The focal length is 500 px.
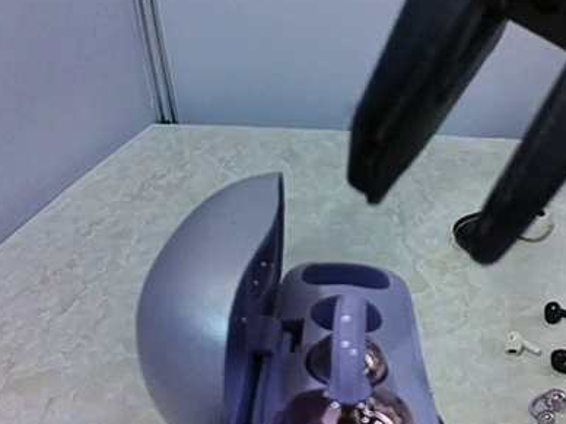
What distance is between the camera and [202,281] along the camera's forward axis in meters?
0.063

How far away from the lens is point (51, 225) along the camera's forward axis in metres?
0.614

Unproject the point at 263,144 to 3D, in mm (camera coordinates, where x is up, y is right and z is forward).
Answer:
(100, -30, 739)

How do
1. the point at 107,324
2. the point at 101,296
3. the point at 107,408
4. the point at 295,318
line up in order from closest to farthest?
the point at 295,318, the point at 107,408, the point at 107,324, the point at 101,296

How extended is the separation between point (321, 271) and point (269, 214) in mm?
28

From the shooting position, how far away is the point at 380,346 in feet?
0.265

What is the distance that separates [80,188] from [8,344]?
312 mm

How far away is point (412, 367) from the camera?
0.076m

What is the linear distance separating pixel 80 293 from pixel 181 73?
53.0 centimetres

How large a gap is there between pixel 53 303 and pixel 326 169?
0.378m

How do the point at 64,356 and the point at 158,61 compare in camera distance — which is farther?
the point at 158,61

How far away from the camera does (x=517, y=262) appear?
44.2 cm

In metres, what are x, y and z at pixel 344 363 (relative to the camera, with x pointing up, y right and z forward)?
(-0.020, 0.008, 0.063)

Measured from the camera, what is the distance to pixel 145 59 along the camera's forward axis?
865mm

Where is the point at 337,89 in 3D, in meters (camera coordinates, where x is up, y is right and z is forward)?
(0.200, 0.088, 0.792)

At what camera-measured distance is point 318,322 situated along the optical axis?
0.089 metres

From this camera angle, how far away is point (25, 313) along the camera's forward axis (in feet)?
1.532

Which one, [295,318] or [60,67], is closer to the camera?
[295,318]

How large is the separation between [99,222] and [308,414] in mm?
597

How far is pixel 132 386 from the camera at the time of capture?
1.249 ft

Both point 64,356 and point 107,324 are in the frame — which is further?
point 107,324

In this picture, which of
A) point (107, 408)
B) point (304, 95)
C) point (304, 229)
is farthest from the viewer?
point (304, 95)

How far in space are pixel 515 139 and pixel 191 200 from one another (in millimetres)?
500
